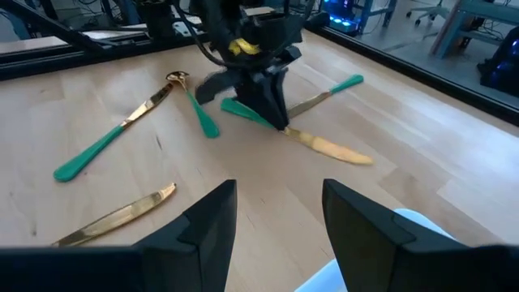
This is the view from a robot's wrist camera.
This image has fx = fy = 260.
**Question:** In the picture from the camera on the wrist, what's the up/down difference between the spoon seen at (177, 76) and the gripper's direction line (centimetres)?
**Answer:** up by 0.8

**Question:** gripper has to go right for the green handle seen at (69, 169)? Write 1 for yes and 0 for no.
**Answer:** 0

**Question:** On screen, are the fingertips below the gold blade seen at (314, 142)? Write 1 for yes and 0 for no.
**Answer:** 1

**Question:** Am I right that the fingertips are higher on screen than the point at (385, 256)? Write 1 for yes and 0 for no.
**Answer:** 1

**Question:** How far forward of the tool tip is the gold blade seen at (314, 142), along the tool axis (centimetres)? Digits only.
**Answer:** 24.3

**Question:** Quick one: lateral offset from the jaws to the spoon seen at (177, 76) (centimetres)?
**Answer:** left by 15.4

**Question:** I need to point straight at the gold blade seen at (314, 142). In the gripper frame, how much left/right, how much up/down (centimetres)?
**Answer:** right by 6.3 and down by 6.6

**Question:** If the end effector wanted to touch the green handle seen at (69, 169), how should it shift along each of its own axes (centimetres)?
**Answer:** left by 23.0, down by 7.6 and forward by 17.6

